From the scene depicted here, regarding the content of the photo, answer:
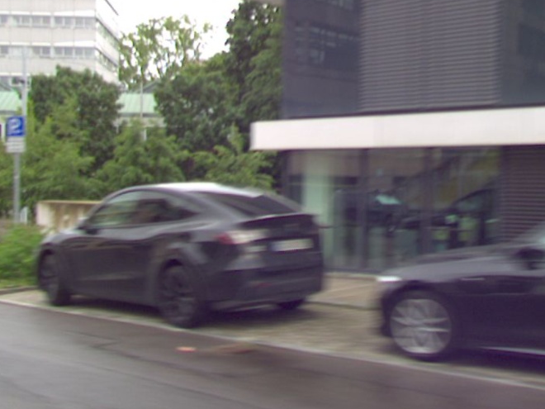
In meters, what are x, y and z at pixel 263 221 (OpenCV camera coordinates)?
(-0.09, 0.19, 9.09)

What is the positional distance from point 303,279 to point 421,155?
6.83 metres

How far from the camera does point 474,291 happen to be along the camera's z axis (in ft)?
22.3

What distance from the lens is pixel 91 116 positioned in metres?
62.8

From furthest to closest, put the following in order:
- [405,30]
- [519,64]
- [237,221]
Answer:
[405,30] > [519,64] > [237,221]

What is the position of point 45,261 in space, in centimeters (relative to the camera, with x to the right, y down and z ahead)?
(-318, 78, 1179)

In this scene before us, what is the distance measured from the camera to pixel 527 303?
650 centimetres

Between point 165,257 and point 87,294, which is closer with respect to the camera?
point 165,257

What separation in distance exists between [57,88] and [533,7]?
165 feet

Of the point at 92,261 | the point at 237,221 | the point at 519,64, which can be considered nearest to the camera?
the point at 237,221

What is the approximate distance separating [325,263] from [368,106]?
529 centimetres

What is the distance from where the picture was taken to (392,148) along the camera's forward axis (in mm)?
14661

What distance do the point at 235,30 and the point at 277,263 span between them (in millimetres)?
61340

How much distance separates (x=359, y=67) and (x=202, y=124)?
42670 mm

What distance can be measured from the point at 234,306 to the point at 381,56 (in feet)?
21.0

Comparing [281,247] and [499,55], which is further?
[499,55]

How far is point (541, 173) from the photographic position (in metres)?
12.7

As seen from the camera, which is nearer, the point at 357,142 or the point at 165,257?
the point at 165,257

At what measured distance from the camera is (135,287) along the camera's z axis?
10.1 m

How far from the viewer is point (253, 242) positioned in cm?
905

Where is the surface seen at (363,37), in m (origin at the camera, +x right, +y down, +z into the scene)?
(1.60, -2.81, 14.15)

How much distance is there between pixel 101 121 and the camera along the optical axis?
65359 millimetres

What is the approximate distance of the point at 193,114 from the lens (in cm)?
5815
